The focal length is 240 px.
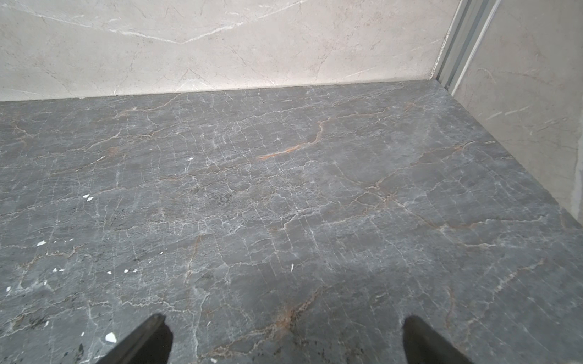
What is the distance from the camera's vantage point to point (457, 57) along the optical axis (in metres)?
0.404

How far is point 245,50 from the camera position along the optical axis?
39.2 cm

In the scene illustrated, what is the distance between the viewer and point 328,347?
156 mm

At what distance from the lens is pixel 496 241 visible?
0.680 ft

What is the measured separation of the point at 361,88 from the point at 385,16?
10.5cm

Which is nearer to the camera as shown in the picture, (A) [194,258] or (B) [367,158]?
(A) [194,258]

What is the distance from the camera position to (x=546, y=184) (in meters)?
0.302

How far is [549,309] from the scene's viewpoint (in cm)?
17.2

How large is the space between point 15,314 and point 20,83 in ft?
1.401

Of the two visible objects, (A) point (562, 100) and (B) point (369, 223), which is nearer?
(B) point (369, 223)

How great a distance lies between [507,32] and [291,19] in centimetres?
30.0

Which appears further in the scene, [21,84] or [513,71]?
[21,84]

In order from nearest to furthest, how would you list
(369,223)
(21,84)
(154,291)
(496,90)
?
(154,291) < (369,223) < (496,90) < (21,84)

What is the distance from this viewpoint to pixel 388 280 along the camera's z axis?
0.608ft

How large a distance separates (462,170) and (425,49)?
24.8 centimetres

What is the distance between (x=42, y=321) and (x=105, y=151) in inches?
7.48

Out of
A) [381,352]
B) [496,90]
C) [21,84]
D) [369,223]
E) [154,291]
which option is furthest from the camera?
[21,84]

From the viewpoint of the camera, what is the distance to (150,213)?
9.07 inches

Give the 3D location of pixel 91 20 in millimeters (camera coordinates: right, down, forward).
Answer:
(-297, -224, 351)

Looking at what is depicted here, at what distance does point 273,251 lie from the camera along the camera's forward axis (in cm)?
20.3

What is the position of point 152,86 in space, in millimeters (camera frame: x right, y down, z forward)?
(-246, -158, 419)

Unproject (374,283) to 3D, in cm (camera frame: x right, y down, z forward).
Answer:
(6.4, 7.4, 18.4)

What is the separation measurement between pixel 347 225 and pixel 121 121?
0.338 meters
